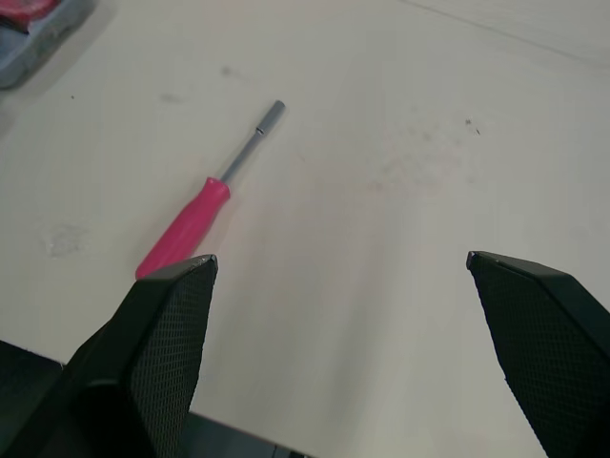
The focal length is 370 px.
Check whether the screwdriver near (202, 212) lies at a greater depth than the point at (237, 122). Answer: no
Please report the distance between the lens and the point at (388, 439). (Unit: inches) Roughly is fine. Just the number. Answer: 9
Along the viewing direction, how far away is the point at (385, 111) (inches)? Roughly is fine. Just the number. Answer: 13
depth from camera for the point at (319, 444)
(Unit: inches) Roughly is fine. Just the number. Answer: 9
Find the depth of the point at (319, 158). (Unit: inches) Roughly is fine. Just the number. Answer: 12
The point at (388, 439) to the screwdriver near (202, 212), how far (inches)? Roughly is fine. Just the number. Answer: 7
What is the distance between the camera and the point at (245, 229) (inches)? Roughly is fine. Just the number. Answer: 11
